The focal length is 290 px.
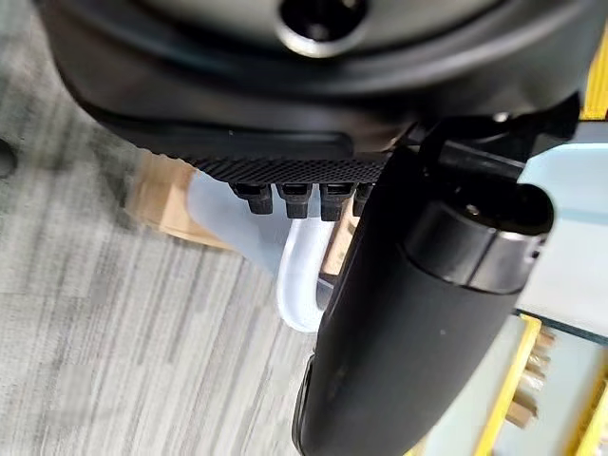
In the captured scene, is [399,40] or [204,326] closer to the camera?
[399,40]

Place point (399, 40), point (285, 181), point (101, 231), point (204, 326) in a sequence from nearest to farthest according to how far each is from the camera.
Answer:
1. point (399, 40)
2. point (285, 181)
3. point (101, 231)
4. point (204, 326)

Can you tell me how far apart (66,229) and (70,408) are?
14.21 inches

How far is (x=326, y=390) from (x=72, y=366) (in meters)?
0.680

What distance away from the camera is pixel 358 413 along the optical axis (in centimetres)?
7.7

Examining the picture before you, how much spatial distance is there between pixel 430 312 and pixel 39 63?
61.1 centimetres

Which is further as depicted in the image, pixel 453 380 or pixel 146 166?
pixel 146 166

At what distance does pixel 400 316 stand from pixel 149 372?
77.0 cm

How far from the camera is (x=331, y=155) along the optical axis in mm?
62

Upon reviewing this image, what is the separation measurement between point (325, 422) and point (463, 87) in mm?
89

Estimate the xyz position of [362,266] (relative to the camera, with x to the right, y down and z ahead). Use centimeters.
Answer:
(1.0, 0.6, 6.7)

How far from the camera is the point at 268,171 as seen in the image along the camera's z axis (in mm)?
89

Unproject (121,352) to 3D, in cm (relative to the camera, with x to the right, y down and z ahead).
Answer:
(-40.8, 23.5, 59.7)

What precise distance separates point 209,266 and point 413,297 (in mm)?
689

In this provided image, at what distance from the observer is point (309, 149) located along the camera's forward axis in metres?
0.060

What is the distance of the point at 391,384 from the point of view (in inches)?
2.77

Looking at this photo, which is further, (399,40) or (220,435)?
(220,435)

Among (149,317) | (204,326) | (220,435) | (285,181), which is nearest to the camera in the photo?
(285,181)

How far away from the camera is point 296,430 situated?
0.323 feet

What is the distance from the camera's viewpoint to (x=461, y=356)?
2.59 inches

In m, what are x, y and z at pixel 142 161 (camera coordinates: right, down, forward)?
(-0.319, -0.144, 0.525)

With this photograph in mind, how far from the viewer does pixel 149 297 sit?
23.92 inches

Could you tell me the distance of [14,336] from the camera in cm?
46.6
